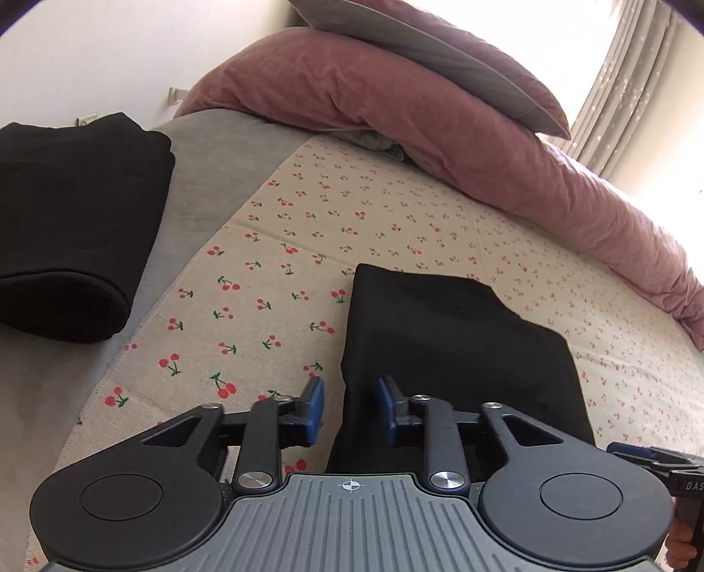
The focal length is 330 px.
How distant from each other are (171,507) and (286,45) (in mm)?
701

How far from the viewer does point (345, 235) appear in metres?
0.352

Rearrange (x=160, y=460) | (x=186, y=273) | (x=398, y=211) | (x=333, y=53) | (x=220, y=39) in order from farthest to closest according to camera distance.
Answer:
(x=220, y=39) → (x=333, y=53) → (x=398, y=211) → (x=186, y=273) → (x=160, y=460)

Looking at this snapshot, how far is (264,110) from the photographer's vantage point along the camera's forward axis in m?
0.504

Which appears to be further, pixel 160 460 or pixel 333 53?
pixel 333 53

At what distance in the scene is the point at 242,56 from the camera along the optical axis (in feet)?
1.599

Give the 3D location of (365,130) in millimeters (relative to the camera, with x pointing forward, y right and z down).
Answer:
(547, 23, -317)

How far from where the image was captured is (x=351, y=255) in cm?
32.7

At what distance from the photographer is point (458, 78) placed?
541mm

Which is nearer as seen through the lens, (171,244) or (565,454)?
(565,454)

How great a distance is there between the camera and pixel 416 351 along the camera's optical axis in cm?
21.4

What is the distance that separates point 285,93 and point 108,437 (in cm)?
56.5

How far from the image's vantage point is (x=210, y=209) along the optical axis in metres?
0.301

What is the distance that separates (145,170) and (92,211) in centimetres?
9.3

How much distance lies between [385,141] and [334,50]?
8.15 inches

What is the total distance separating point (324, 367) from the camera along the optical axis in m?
0.225

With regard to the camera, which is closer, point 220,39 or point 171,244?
point 171,244

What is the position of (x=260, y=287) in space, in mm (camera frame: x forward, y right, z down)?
(252, -73, -12)

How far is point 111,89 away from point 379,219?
3.614 ft

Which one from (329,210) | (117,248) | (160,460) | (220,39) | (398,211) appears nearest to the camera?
(160,460)

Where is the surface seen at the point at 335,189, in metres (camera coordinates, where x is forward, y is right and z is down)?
(0.409, -0.024, -0.148)

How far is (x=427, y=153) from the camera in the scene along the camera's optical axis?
0.544m

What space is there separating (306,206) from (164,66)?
119.5 cm
